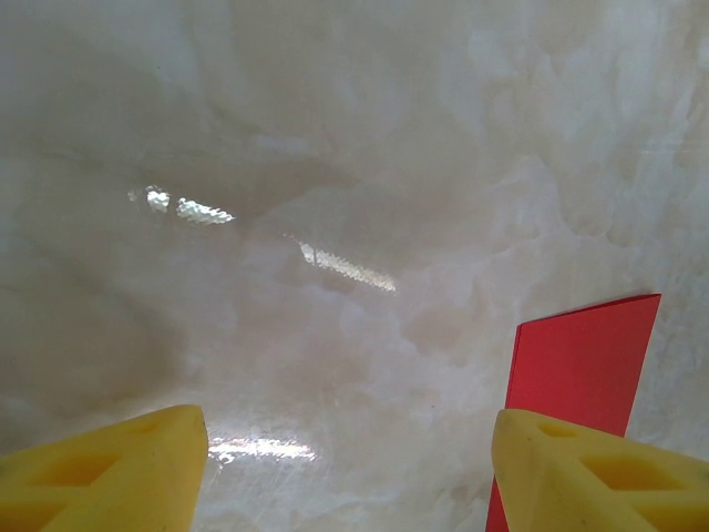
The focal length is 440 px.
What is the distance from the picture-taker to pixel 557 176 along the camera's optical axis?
151 mm

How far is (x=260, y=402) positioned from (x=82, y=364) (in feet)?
0.144

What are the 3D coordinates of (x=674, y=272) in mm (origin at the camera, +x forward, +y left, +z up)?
(214, -162, -1)

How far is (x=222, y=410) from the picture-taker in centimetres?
11.1

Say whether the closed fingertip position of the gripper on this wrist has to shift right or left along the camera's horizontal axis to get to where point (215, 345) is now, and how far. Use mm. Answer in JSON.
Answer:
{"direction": "left", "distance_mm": 33}

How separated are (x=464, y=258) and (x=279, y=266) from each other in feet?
0.204

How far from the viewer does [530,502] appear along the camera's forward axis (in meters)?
0.077

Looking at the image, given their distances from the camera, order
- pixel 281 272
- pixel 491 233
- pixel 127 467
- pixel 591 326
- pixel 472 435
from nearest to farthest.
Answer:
pixel 127 467
pixel 281 272
pixel 491 233
pixel 472 435
pixel 591 326

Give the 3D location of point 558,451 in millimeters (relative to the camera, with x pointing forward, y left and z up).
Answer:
(71, -35, -30)

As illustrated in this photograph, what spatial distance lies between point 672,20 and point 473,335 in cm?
13.8

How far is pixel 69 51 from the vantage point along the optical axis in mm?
77

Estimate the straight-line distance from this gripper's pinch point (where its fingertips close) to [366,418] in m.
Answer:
0.045

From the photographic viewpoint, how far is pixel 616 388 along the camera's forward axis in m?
0.216

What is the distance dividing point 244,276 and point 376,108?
0.175 feet

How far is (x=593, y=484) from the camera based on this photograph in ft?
0.202

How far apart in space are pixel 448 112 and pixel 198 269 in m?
0.079

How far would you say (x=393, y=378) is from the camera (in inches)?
5.42

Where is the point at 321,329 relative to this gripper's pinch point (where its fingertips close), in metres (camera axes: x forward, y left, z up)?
(0.026, 0.008, 0.018)

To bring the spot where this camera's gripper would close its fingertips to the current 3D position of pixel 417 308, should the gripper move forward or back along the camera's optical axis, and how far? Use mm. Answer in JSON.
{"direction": "forward", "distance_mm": 41}

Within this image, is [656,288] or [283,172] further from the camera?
[656,288]

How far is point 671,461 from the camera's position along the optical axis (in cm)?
6.8

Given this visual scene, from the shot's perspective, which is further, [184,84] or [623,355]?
[623,355]

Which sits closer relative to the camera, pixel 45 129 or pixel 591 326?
pixel 45 129

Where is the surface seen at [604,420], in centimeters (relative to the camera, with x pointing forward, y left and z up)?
(21.8, -13.0, -7.6)

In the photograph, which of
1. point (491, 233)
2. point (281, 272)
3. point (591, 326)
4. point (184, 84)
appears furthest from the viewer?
point (591, 326)

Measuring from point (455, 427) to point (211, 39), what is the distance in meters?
0.144

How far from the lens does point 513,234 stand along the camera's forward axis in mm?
147
